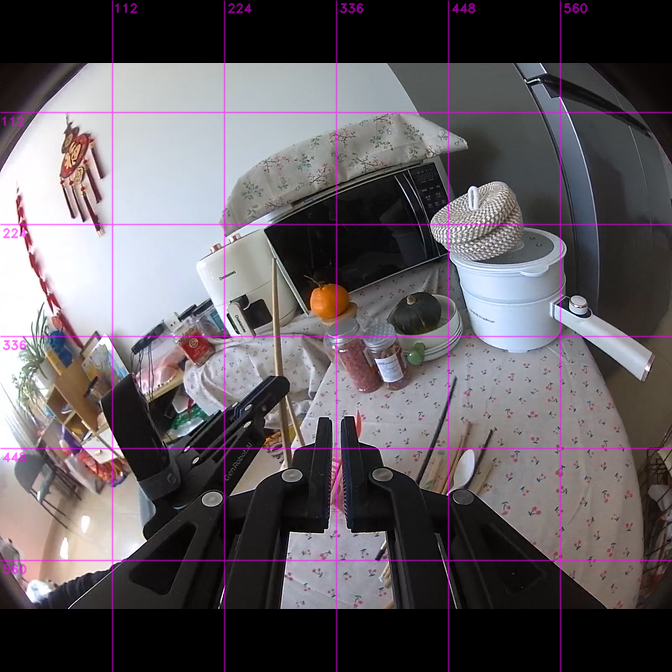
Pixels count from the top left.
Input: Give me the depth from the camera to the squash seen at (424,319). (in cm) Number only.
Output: 47
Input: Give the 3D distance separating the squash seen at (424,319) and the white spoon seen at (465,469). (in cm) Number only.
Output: 28
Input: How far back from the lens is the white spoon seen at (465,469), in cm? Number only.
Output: 30
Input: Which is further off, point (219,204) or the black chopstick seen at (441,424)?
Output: point (219,204)
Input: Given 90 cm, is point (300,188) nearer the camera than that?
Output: yes
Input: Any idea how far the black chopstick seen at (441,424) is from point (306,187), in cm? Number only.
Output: 53
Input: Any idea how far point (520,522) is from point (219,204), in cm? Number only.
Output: 113
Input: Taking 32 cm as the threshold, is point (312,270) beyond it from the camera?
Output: yes
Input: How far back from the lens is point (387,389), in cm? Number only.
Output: 50
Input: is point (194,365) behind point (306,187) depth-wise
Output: yes
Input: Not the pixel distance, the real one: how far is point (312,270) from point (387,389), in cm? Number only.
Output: 33
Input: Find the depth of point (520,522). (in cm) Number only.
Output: 21
